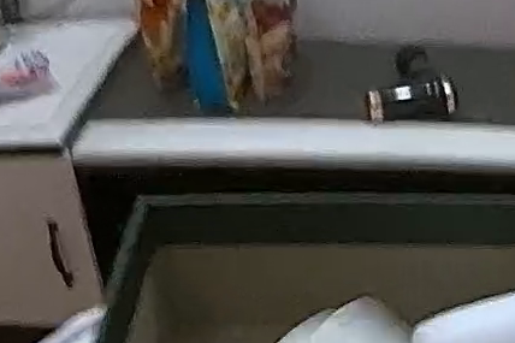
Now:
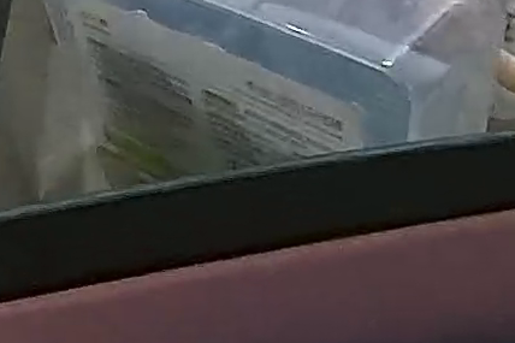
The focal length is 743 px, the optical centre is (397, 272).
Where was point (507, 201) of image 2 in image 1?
out of view
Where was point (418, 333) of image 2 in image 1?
out of view
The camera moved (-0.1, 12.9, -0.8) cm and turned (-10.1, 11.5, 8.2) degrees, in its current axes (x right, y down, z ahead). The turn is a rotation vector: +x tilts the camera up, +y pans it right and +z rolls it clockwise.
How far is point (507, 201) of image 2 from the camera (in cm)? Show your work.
In image 1: out of view, so can't triangulate
Estimated depth ~ 10.2 cm
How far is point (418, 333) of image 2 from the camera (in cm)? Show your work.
In image 1: out of view, so can't triangulate
Estimated depth ~ 11.6 cm
